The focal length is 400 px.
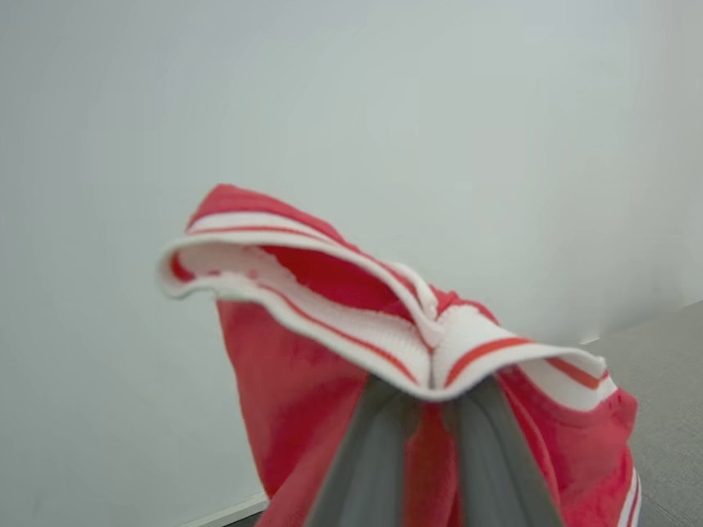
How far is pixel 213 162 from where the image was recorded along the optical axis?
0.58 meters

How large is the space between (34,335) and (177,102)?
34.0 centimetres

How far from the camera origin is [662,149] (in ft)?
3.03

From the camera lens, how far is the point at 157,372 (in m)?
0.61

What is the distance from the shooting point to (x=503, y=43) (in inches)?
27.04

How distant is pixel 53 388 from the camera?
568 mm

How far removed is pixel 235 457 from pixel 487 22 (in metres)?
0.85

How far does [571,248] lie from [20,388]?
1020mm

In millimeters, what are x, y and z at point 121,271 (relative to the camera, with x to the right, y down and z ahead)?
(-292, 12, 567)

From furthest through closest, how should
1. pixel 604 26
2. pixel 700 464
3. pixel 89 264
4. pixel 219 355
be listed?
pixel 604 26 > pixel 219 355 > pixel 89 264 > pixel 700 464

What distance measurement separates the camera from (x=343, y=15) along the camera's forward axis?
1.925 feet

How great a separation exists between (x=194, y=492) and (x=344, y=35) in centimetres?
75.1

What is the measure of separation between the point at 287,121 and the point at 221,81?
9.3 centimetres

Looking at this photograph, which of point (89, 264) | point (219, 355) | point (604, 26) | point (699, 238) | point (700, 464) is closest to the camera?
point (700, 464)

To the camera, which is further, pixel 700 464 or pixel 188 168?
pixel 188 168

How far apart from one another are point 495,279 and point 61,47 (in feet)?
2.50

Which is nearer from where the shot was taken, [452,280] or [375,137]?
[375,137]

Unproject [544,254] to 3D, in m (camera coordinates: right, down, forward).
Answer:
(0.442, -0.023, 0.868)

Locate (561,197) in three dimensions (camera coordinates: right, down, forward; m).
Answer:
(0.465, -0.149, 0.837)

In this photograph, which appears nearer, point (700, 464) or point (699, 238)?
point (700, 464)

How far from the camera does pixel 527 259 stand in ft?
2.79

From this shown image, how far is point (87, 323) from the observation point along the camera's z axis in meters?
0.57

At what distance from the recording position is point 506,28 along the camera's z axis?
2.236 ft
